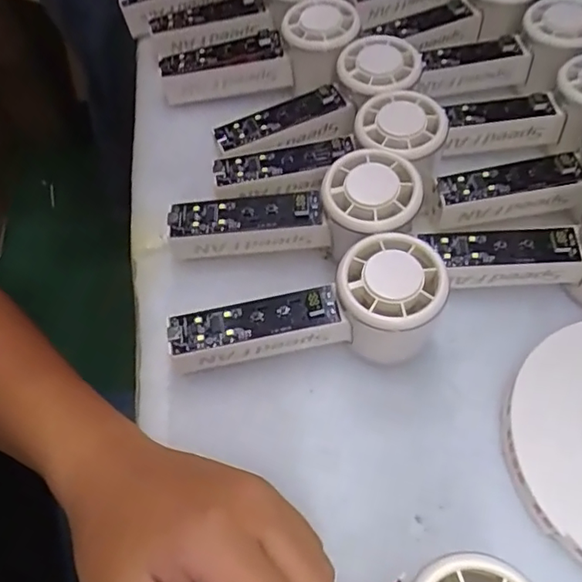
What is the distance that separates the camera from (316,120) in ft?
1.25

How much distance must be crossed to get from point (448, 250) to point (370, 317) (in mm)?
80

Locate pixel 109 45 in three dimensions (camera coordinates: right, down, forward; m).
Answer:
(-0.211, -0.284, 0.644)

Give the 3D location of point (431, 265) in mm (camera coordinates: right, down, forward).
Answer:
(73, -14, 290)

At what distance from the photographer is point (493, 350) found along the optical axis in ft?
1.08

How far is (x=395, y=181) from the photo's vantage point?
317mm

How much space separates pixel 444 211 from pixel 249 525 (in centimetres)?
23.8

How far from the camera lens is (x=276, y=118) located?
0.38 m

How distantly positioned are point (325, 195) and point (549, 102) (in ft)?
0.64

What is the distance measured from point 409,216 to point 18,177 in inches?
49.84

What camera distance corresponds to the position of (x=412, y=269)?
28.8 cm

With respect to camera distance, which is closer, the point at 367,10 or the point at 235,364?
the point at 235,364

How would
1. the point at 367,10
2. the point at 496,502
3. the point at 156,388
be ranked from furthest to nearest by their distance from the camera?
the point at 367,10 → the point at 156,388 → the point at 496,502

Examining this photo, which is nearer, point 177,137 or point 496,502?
point 496,502

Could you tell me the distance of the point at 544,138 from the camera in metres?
0.41

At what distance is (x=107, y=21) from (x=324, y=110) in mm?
376

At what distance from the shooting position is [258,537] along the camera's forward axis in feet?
0.69

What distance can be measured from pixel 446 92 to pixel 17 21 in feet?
3.01

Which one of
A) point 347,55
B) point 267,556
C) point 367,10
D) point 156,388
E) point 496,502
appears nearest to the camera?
point 267,556

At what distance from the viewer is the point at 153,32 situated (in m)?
0.44

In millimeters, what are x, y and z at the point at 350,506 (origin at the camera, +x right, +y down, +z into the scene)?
(31, 112, 288)

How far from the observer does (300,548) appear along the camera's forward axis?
0.726 ft
